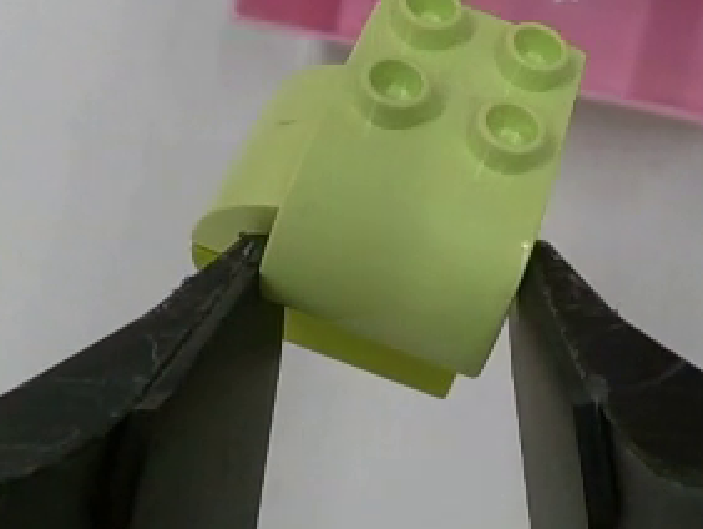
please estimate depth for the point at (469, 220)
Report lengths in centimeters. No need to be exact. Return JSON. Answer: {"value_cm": 12}
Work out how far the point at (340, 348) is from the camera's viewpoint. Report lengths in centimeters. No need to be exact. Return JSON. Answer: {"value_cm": 14}
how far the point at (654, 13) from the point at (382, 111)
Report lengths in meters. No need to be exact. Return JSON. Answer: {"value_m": 0.24}
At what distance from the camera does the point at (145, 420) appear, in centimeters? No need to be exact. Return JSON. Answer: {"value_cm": 8}
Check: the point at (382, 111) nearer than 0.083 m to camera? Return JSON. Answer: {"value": false}
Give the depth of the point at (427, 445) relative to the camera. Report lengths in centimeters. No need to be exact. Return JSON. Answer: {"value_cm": 39}
